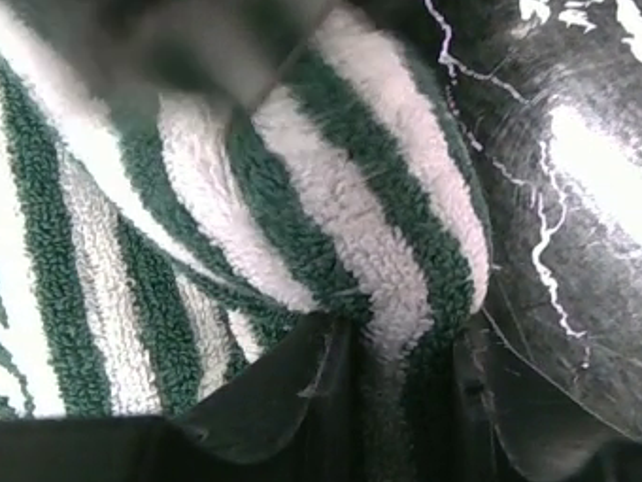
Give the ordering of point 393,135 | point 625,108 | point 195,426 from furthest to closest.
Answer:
1. point 625,108
2. point 393,135
3. point 195,426

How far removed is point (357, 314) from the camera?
0.409 ft

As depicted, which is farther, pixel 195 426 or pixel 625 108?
pixel 625 108

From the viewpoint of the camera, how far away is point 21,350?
16.2 cm

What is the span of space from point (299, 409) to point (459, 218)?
0.153ft

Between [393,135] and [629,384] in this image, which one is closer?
[393,135]

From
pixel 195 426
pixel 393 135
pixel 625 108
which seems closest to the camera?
pixel 195 426

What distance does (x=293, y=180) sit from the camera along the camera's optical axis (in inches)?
4.58

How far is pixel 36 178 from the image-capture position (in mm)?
157

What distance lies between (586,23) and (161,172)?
0.09m

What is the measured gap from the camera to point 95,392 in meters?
0.16

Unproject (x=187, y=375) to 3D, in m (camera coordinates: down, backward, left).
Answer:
(0.028, -0.158, 0.027)

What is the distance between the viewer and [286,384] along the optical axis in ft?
0.31

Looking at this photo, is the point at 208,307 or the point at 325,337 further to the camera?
the point at 208,307

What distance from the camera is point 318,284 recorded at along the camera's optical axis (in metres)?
0.12

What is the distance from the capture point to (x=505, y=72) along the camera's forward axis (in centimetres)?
15.0

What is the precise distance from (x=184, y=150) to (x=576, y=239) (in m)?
0.08

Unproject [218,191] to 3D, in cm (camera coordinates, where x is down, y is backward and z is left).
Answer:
(-0.8, -11.9, 1.6)

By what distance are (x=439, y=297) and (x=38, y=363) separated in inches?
3.57

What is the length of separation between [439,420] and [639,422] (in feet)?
0.20

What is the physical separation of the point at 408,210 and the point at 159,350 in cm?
6.9

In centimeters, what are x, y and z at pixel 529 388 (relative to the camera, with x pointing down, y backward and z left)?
(1.9, -9.1, -2.6)

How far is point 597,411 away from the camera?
15.7 cm
